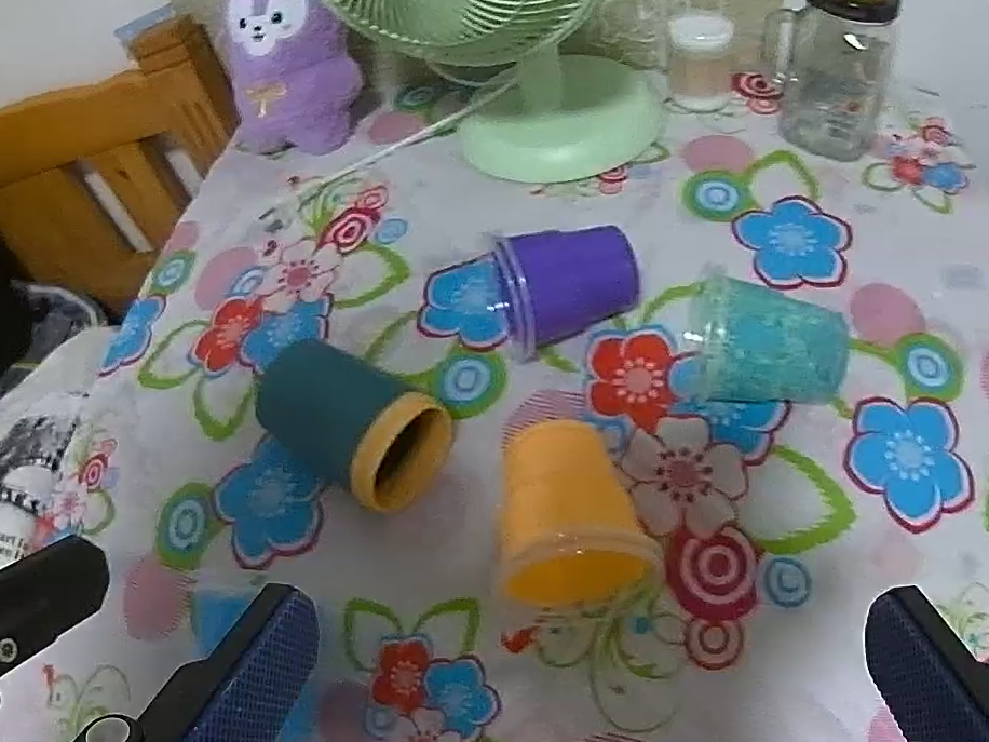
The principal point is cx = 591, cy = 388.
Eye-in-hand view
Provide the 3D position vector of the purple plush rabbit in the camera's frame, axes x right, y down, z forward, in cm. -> (-25.5, -28.3, 49.3)
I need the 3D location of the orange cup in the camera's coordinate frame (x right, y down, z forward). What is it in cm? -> (-0.7, 5.7, 26.5)
